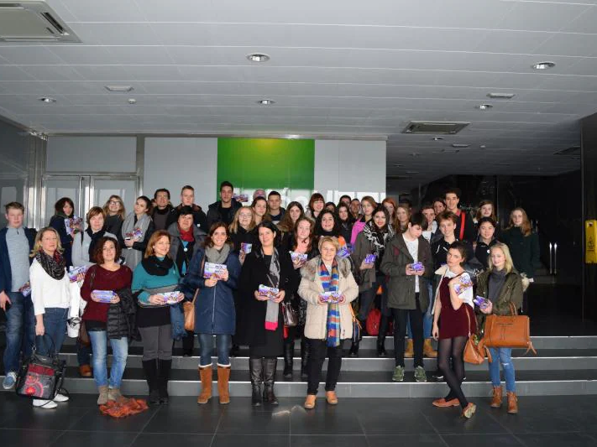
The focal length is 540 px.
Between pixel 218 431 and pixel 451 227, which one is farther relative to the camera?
pixel 451 227

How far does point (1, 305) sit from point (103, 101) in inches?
147

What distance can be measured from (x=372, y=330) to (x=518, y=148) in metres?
7.27

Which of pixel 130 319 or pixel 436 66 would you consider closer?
pixel 130 319

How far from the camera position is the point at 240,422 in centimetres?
484

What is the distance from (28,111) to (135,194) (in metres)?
2.62

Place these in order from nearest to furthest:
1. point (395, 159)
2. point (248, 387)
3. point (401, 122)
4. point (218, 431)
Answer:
1. point (218, 431)
2. point (248, 387)
3. point (401, 122)
4. point (395, 159)

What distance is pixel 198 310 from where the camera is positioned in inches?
206

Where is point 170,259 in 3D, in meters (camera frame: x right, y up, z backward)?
(-1.24, -0.35, -5.23)

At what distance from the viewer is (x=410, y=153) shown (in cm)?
1287

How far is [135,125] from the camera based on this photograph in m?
9.97

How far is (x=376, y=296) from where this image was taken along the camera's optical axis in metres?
6.64

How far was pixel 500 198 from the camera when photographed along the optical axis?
17896 mm

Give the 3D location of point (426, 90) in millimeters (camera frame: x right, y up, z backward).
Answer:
(1724, 1780, -7267)

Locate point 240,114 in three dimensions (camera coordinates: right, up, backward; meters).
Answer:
(-0.95, 1.80, -8.91)

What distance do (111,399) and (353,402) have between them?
2373 mm

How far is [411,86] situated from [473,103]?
4.69 ft

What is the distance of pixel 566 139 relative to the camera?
35.4 feet

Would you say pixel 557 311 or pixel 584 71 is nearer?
pixel 584 71

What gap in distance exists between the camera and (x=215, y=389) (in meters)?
5.66

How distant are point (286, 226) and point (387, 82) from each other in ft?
7.90

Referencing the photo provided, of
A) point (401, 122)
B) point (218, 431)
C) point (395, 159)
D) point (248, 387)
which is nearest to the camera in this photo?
point (218, 431)

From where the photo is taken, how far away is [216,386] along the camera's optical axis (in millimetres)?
5659
